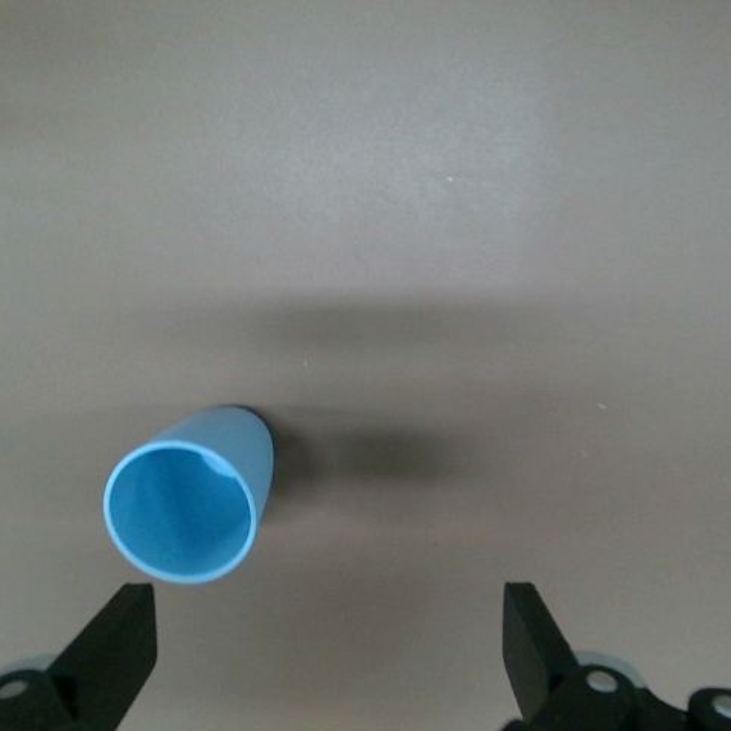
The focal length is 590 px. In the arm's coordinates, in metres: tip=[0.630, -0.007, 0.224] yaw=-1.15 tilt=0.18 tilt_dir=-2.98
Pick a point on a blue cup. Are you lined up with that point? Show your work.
Blue cup: pixel (188, 506)
Where the gripper would land: (368, 378)
Offset right in the image ≈ -0.113 m
Offset up in the image ≈ -0.071 m
Image right, in the arm's axes = (cos(yaw), sin(yaw)) = (cos(-1.15), sin(-1.15)) = (0.408, -0.913)
Image up, in the arm's axes = (-sin(yaw), cos(yaw)) = (0.913, 0.408)
Move = offset right · image right + offset up · image up = -0.113 · (0.408, -0.913) + (-0.071) · (0.913, 0.408) = (-0.111, 0.074) m
Target = tip + move = (0.630, -0.007) + (-0.111, 0.074) = (0.519, 0.067) m
Length of the move = √((-0.111)² + 0.074²) = 0.133 m
Lined up (within 0.02 m)? 0.133 ≥ 0.02, so no
